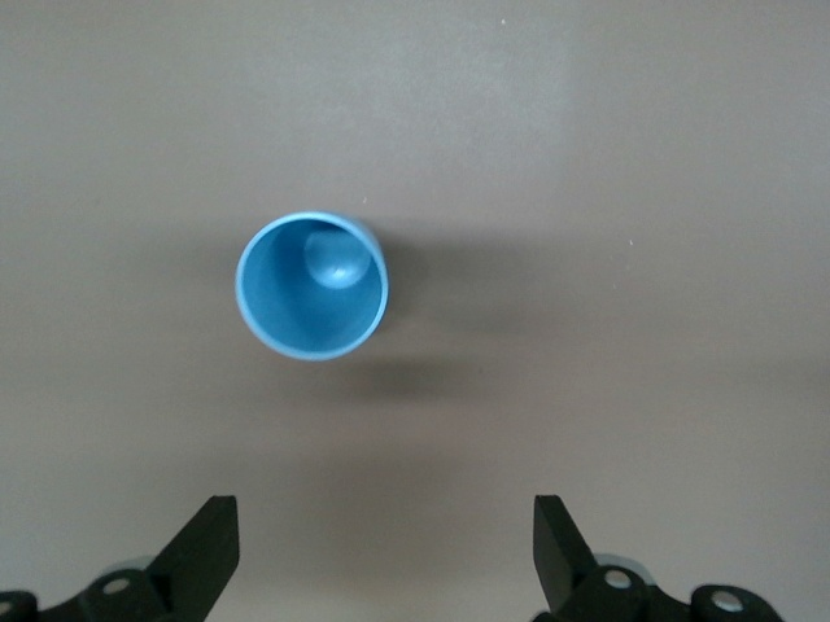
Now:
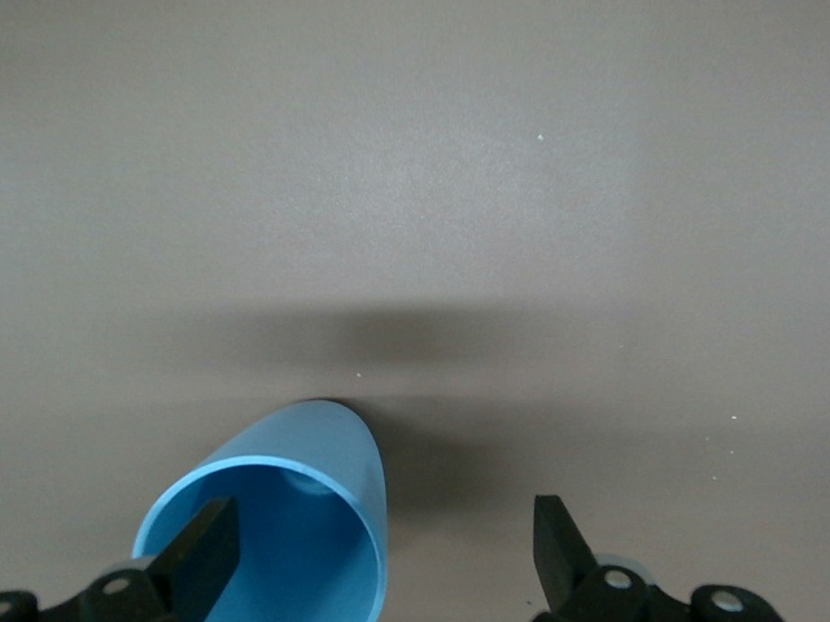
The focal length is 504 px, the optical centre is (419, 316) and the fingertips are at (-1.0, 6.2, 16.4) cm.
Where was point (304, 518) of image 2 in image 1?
[326, 300]
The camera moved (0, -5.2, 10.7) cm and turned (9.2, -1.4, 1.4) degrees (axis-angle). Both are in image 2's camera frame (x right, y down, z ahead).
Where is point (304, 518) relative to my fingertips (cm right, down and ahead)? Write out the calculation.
Same point in image 1: (326, 300)
Lens distortion: small
Without the rotation = (326, 300) rotated by (-9.2, 1.4, -1.4) degrees = (339, 383)
Parallax in y = 383 − 518 = -135 px
Pixels from centre = 383 − 316 = 67 px
Depth = (focal length × move down − pixels from centre × move ahead) / parallax = (504 × (-5.2) − 67 × 10.7) / (-135) = (-2620.8 − 716.9) / (-135) = -3337.7 / (-135) = 24.7 cm
Right of the camera = (x − centre x) × depth / focal length = (304 − 419) × 24.7 / 504 = -5.6 cm
Down from the camera = (y − centre y) × depth / focal length = (518 − 316) × 24.7 / 504 = 9.9 cm
Offset = (right, down, depth) − fingertips = (-5.6, 9.9, 24.7) − (-1.0, 6.2, 16.4) = (-4.6, 3.7, 8.3) cm
Between the fingers? no
